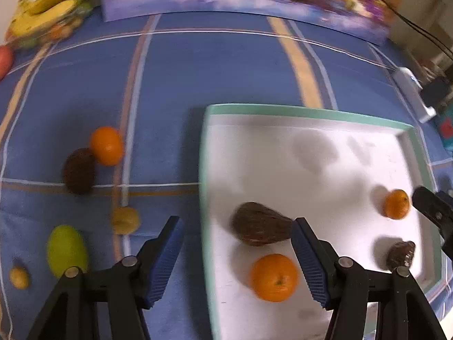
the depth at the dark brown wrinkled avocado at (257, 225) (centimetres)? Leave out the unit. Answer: 14.6
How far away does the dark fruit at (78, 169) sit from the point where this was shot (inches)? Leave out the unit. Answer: 5.4
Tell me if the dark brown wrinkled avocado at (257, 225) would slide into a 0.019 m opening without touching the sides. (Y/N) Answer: N
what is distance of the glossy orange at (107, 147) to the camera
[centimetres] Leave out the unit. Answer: 15.3
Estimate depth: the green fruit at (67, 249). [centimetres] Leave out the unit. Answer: 11.3
